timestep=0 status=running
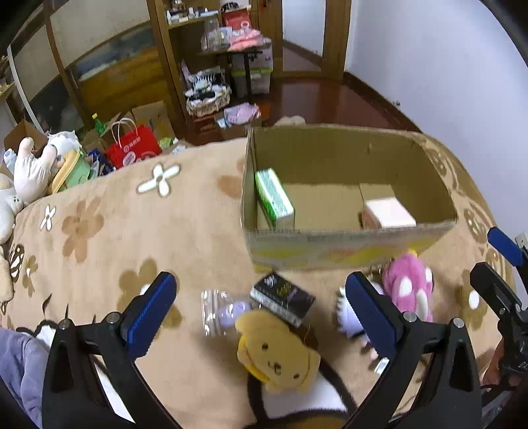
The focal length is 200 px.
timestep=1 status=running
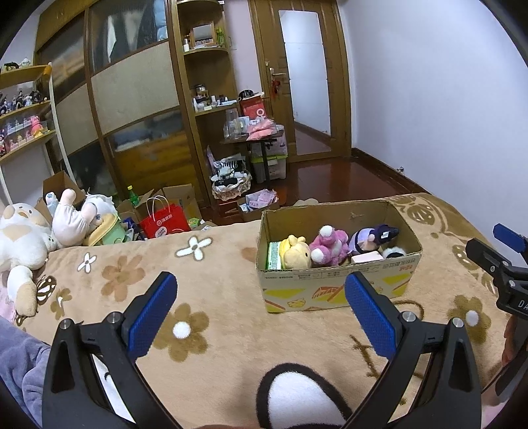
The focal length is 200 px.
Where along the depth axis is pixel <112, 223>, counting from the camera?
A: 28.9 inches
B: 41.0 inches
A
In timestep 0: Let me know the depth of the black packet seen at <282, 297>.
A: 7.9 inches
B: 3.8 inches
A
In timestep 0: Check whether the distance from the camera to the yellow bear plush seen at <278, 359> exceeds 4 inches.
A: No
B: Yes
B
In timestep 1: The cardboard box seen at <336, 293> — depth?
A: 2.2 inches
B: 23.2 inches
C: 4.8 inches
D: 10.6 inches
D
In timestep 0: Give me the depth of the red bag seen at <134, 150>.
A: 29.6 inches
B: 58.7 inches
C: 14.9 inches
A
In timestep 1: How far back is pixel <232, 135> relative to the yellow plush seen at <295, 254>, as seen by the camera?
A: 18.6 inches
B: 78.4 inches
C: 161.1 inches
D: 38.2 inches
D
